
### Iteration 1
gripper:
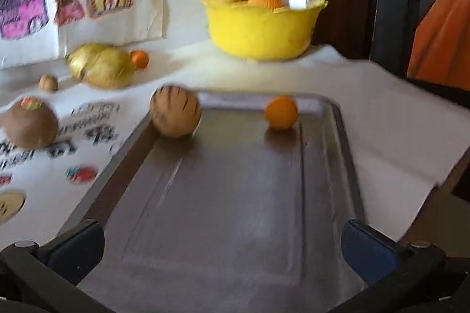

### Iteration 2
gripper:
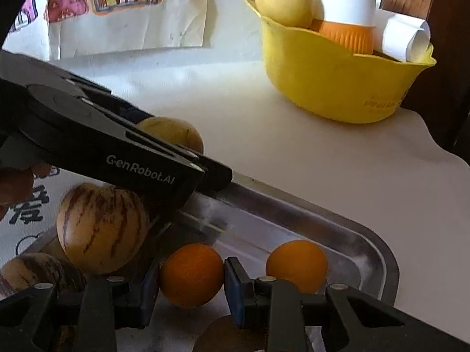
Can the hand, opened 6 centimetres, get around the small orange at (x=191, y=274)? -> Yes
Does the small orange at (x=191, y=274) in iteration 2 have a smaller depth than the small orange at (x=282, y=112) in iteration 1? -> Yes
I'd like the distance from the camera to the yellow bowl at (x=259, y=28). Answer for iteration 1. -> Approx. 51.6 centimetres
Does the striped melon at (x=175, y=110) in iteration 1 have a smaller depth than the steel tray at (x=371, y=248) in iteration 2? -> No
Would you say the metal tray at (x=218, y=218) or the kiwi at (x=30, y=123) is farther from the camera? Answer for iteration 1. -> The kiwi
